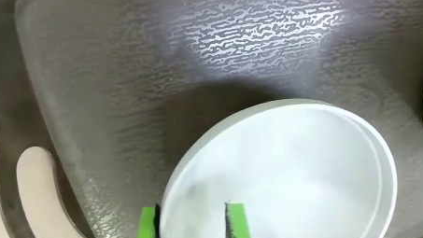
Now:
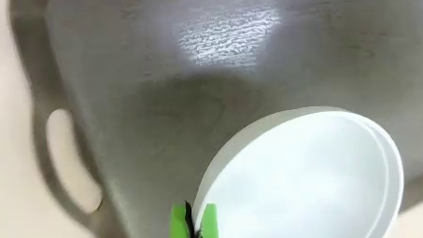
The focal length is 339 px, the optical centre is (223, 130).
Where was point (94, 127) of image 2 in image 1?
[83, 165]
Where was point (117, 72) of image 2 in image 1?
[112, 92]
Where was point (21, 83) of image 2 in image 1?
out of view
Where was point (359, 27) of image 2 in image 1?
out of view
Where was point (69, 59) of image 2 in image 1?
[46, 73]
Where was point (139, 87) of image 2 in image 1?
[143, 113]
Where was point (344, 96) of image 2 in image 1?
[403, 124]
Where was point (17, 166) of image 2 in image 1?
out of view
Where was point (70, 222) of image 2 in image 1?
out of view
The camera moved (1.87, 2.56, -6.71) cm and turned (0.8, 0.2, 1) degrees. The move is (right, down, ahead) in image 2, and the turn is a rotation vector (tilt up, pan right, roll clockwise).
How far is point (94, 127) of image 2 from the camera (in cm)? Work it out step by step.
Match in image 1: (83, 165)
Lens distortion: too large to triangulate
Depth ≈ 24.6 cm
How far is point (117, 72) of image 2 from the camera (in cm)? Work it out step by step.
Match in image 1: (112, 92)
Lens distortion: too large to triangulate
Depth ≈ 23.6 cm
